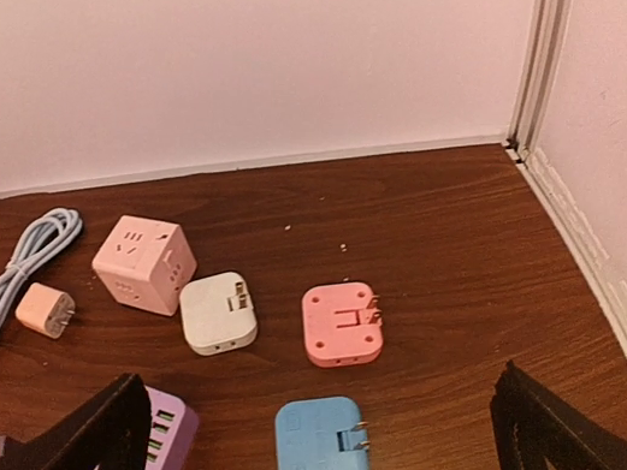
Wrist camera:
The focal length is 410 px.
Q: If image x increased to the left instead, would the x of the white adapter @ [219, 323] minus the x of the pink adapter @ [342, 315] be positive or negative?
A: positive
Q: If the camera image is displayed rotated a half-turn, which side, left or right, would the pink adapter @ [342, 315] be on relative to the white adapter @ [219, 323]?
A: left
